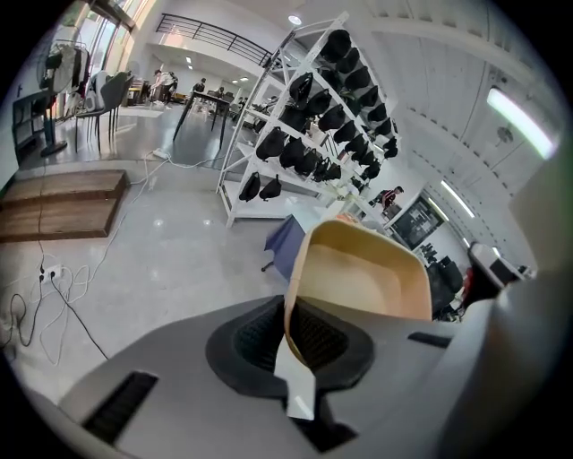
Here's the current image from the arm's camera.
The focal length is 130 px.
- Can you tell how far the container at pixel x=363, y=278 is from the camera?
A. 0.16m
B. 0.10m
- A. 0.16m
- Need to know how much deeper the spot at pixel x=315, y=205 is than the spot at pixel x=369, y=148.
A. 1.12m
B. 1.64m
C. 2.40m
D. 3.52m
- A. 1.12m
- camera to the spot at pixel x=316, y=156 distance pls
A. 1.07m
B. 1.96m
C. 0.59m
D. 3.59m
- A. 1.07m
